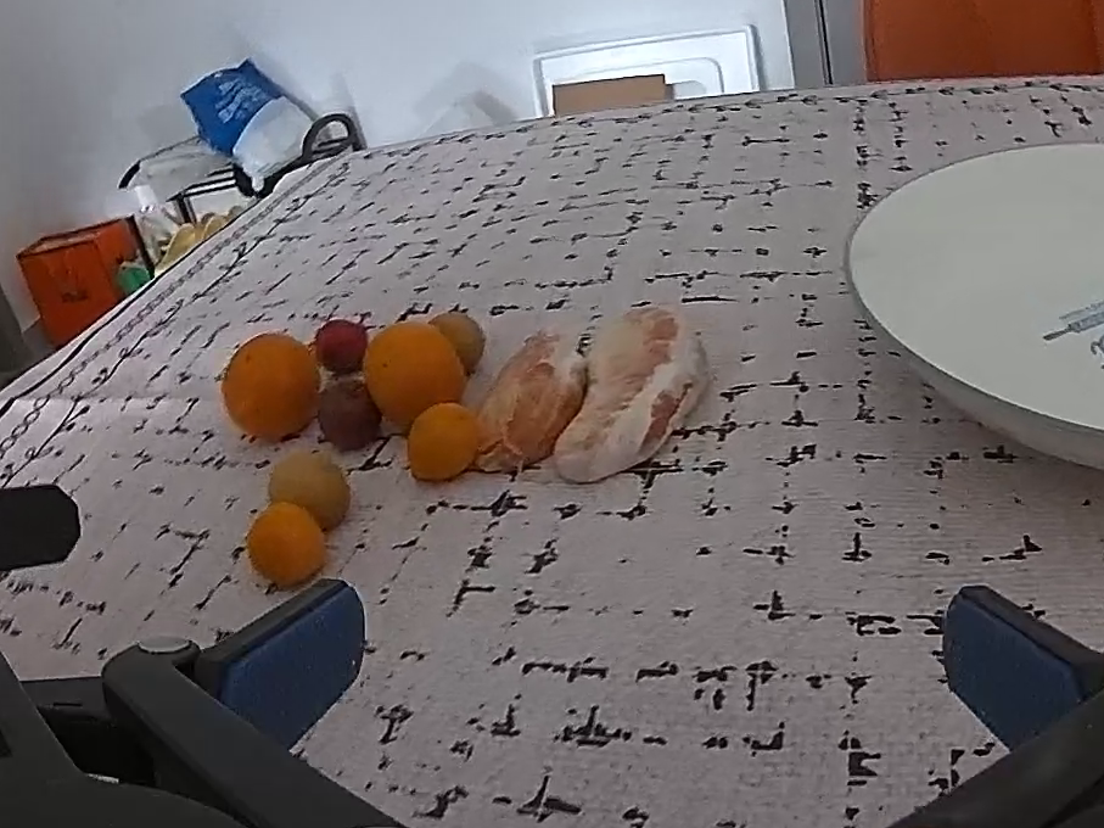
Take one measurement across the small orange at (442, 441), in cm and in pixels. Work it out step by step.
Actual size ≈ 2.5 cm
Opposite edges: (442, 403), (442, 481)
Size in pixels = 481 − 403 = 78 px
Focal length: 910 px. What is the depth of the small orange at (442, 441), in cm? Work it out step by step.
Depth = focal length × actual size ÷ size in pixels = 910 × 2.5 ÷ 78 = 29.2 cm
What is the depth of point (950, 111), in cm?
51.1
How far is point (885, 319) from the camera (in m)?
0.267
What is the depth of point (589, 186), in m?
0.498
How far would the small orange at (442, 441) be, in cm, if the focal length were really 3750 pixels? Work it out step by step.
Depth = focal length × actual size ÷ size in pixels = 3750 × 2.5 ÷ 78 = 120.2 cm
